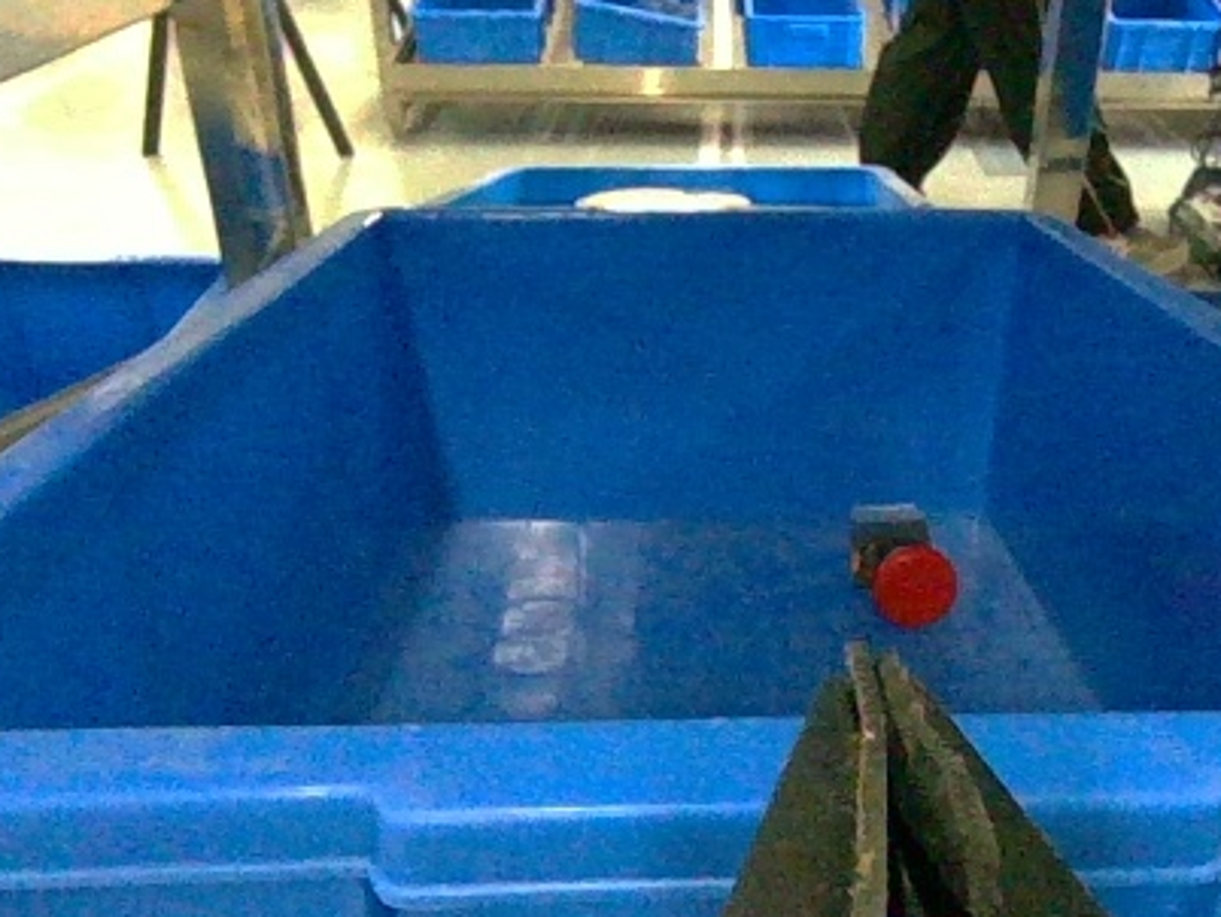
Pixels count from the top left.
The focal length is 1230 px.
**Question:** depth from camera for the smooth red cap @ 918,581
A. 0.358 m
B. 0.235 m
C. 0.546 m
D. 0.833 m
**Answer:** C

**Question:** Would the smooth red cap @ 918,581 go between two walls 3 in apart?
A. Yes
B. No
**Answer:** A

